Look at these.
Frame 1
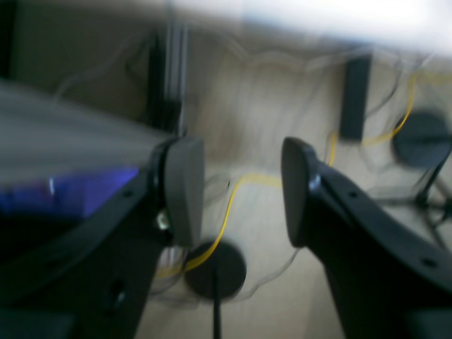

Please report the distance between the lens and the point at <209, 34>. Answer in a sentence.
The camera is 85.6 centimeters from the point at <209, 34>.
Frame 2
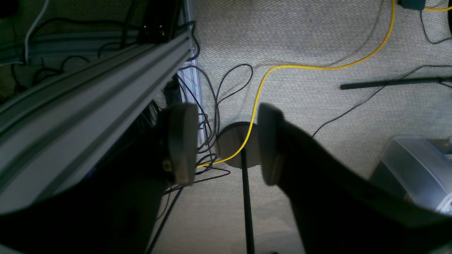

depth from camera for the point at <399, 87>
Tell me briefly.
64.4 centimeters.
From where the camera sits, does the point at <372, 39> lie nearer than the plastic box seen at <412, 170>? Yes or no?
Yes
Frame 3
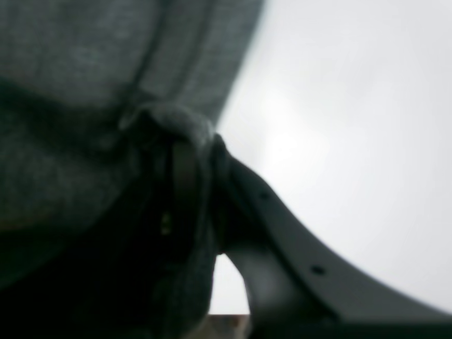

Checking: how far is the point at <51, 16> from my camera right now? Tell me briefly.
Estimated at 11.4 centimeters.
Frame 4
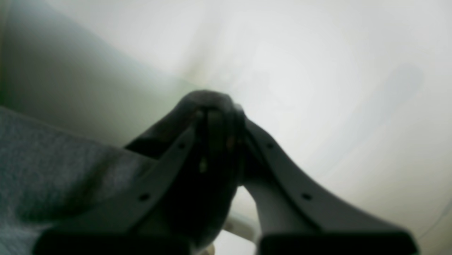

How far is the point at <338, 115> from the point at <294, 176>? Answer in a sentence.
I get 45.7 centimeters.
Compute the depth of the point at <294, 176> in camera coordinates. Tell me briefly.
About 6.8 centimeters.
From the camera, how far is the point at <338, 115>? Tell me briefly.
About 45.4 centimeters.
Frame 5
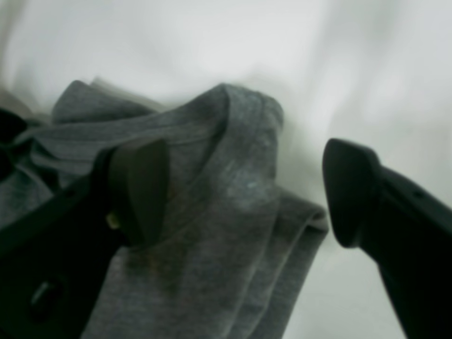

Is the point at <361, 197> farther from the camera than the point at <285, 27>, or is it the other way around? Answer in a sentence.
The point at <285, 27> is the farther one.
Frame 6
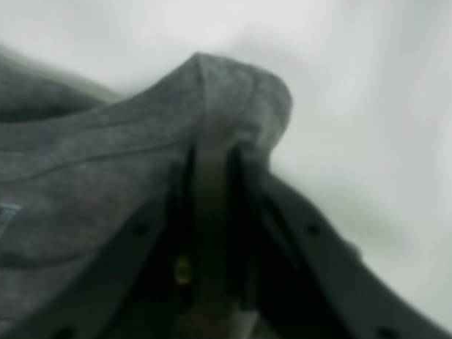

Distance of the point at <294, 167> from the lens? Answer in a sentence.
The depth is 17.3 centimeters.
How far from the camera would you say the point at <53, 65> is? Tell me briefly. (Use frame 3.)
Approximately 11.3 centimeters.
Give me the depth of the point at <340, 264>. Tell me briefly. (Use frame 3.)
6.4 centimeters or so.
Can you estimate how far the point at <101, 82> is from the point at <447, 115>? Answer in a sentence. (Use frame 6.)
The distance is about 15.9 centimeters.
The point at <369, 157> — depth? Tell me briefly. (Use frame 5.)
Somewhere near 7.6 centimeters.
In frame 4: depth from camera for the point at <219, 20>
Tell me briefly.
37.7 centimeters, roughly.
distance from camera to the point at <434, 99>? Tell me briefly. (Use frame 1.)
Roughly 91.1 centimeters.
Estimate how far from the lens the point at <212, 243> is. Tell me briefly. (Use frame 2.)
131.0 centimeters or so.
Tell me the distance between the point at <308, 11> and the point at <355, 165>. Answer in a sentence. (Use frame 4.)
My estimate is 41.5 centimeters.
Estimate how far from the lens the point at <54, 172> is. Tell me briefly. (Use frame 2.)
Depth: 13.9 centimeters.
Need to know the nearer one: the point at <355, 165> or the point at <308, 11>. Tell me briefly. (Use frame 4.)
the point at <308, 11>
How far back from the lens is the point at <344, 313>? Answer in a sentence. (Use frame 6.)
Its depth is about 5.9 centimeters.
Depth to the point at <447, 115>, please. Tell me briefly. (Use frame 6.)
16.3 centimeters.
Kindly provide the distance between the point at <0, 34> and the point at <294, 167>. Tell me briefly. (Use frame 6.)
Roughly 17.8 centimeters in a straight line.
